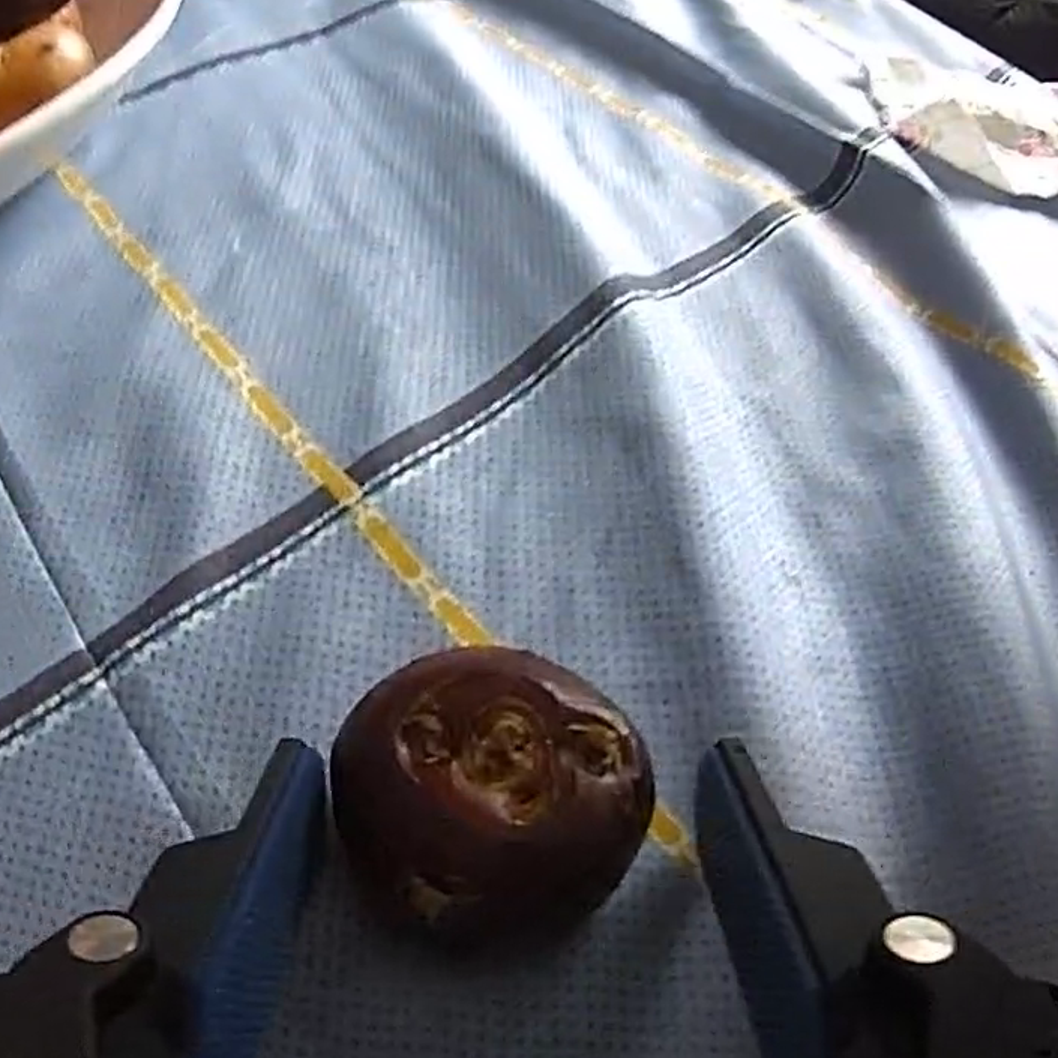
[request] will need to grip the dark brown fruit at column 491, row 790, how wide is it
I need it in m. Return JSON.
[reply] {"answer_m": 0.042}
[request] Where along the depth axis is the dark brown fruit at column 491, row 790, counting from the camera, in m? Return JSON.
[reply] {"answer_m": 0.112}
